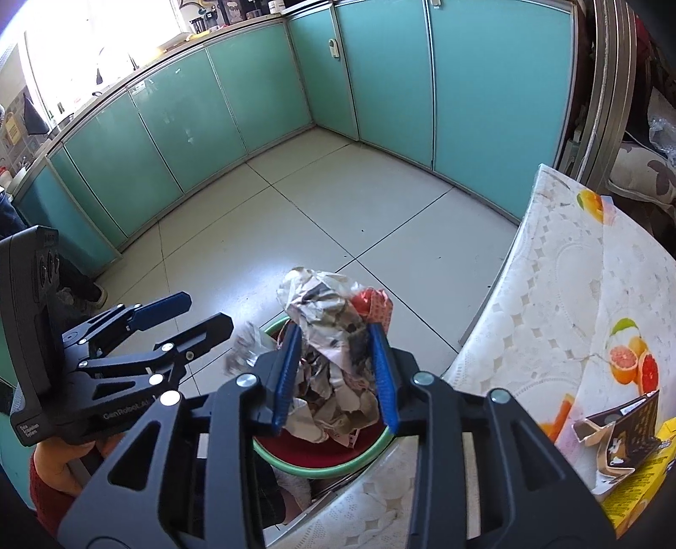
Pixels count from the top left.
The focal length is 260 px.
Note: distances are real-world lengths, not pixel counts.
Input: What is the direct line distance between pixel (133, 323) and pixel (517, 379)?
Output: Approx. 261 mm
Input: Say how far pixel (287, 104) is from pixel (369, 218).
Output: Approx. 890 mm
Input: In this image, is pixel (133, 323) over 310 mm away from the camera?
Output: No
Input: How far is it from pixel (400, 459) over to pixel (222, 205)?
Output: Approx. 1188 mm
